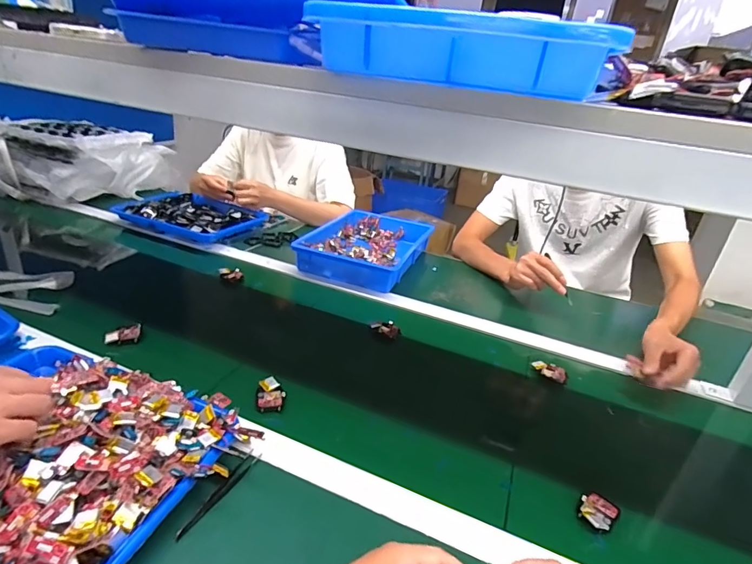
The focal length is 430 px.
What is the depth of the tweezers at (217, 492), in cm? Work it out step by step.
Opposite edges: (254, 456), (174, 540)
Physical span across the line of sight ≈ 12.4 cm
Apparent span = sqrt((254 - 174)^2 + (540 - 456)^2) = 116 px
Depth = focal length * physical span / apparent span = 430 * 12.4 / 116 = 46.0 cm
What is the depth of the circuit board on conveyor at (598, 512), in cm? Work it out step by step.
Opposite edges: (580, 498), (616, 521)
Physical span across the line of sight ≈ 4.8 cm
Apparent span = sqrt((616 - 580)^2 + (521 - 498)^2) = 43 px
Depth = focal length * physical span / apparent span = 430 * 4.8 / 43 = 48.0 cm
